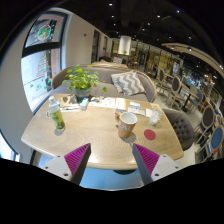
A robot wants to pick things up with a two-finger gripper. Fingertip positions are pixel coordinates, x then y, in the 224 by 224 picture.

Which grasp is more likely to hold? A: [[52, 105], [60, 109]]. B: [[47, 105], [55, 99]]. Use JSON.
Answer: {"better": "B", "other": "finger_hits_object"}

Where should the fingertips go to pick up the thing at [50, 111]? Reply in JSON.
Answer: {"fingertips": [[46, 107], [59, 99]]}

